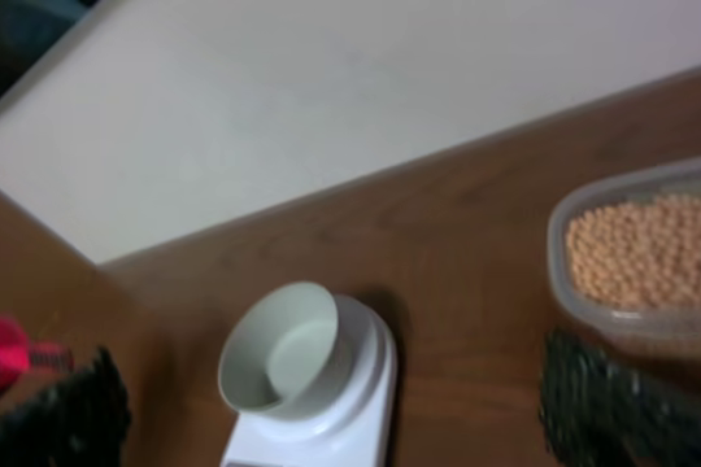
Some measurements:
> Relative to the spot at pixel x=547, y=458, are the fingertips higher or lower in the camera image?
higher
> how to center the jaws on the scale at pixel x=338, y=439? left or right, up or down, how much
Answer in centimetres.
1.3 right; 21.2 down
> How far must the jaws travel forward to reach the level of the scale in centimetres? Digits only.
15.8
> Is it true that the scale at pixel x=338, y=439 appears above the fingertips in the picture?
no
